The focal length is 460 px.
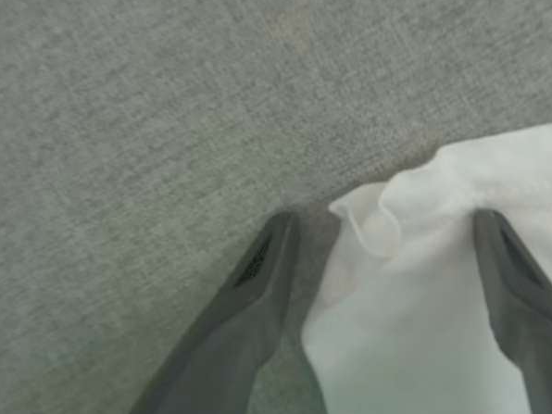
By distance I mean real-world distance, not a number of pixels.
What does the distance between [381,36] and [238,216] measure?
54 mm

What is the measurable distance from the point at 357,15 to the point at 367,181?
0.040 m

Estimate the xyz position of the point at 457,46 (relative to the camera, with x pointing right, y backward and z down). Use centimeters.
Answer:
(4.2, -9.9, -3.8)

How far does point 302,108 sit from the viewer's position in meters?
0.108

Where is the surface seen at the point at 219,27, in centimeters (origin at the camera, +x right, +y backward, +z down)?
(-1.3, -10.8, -4.2)

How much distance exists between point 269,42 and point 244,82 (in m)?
0.011

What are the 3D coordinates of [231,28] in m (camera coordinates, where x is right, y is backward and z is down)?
(-0.010, -0.108, -0.042)

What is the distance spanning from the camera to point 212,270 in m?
0.107

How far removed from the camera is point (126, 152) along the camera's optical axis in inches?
4.49

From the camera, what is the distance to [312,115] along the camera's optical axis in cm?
10.7

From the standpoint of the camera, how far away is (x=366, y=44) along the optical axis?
103 mm

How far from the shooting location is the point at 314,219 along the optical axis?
117 mm

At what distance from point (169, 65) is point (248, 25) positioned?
2.1 cm

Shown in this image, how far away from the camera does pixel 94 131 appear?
4.50 inches

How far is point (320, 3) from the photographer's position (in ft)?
0.338

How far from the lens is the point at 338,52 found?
0.342 feet
